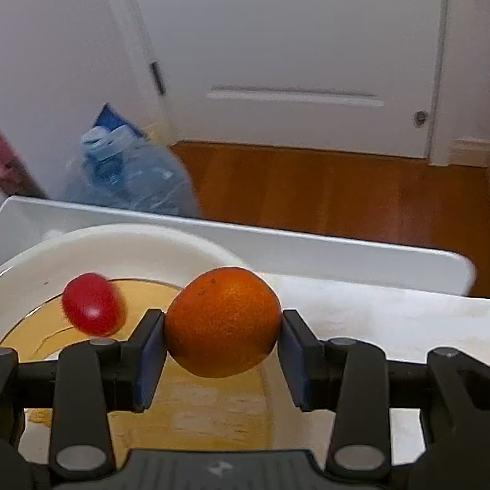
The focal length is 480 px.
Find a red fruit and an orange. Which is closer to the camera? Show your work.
Red fruit: pixel (93, 304), depth ≈ 22.8 cm
Orange: pixel (224, 321), depth ≈ 12.6 cm
Comparison: 12.6 < 22.8
Answer: orange
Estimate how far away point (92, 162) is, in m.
0.818
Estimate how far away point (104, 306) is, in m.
0.229
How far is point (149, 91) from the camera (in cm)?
133.2
